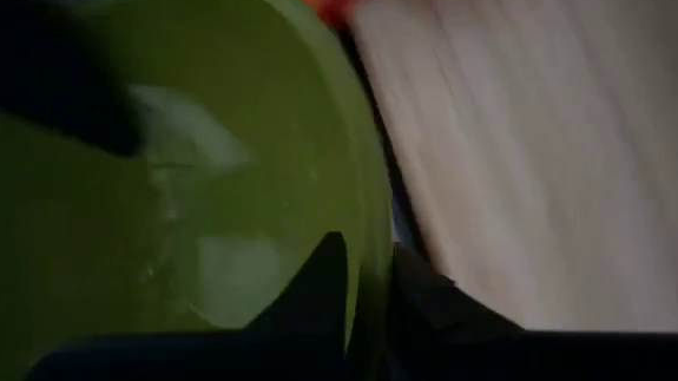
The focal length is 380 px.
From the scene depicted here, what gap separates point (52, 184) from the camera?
0.16 meters

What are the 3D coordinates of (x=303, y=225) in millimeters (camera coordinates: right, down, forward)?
(-13, 13, 140)

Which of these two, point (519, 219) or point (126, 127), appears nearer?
point (126, 127)

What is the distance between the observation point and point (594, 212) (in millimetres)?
243

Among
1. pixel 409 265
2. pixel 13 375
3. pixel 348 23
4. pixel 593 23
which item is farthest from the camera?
pixel 348 23

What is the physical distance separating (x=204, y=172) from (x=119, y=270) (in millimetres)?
55

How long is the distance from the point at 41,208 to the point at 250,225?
0.284 ft

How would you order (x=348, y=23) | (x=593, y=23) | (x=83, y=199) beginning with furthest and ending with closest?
(x=348, y=23) → (x=593, y=23) → (x=83, y=199)

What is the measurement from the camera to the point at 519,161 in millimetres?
287

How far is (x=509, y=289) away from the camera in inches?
12.75

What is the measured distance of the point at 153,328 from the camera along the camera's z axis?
0.507ft

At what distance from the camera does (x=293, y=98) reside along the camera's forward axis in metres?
0.13

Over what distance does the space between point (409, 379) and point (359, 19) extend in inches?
17.18

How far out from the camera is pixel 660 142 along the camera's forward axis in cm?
20.3

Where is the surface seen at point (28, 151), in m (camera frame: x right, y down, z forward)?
(-0.127, -0.016, 0.155)

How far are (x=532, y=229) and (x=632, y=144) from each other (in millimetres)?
96

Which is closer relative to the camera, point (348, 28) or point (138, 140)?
point (138, 140)

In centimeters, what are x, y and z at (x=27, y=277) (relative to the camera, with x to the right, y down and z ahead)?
(-12.1, 3.4, 14.7)

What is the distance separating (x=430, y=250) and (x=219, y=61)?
13.08 inches

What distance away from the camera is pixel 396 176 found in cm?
43.3

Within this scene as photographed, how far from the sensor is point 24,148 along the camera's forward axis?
15.4 centimetres

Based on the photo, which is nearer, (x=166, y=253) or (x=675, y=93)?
(x=166, y=253)

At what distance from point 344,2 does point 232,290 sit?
276 mm
